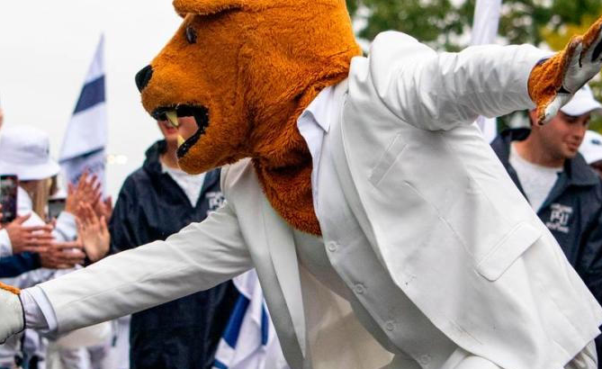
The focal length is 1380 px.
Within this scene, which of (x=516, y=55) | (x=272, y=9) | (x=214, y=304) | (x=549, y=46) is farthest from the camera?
(x=549, y=46)

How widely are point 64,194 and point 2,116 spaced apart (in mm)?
917

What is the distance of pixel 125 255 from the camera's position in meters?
4.82

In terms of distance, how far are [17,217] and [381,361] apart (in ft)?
8.55

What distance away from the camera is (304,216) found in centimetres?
458

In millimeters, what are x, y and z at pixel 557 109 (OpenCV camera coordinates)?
(672, -197, 3623)

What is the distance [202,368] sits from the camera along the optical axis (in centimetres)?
736

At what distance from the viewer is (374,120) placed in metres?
4.26

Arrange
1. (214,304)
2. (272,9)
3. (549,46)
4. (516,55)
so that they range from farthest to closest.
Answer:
(549,46) → (214,304) → (272,9) → (516,55)

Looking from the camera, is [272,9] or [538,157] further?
[538,157]

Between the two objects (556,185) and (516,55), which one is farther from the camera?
(556,185)

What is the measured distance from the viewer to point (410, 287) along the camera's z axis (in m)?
4.24

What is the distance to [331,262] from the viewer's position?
14.6ft

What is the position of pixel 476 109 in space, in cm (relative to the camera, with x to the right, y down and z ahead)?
(50, -21, 395)

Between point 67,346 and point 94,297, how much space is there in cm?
479

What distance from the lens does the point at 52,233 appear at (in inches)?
302

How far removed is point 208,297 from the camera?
24.4 ft

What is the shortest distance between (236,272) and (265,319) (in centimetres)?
231

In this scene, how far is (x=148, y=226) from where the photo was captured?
7.68 meters

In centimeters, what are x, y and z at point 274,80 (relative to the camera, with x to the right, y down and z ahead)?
(-8, -34, 445)

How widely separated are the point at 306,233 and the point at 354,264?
0.86 ft

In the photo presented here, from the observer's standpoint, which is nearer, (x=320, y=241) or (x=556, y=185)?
(x=320, y=241)

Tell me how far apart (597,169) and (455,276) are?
5860 millimetres
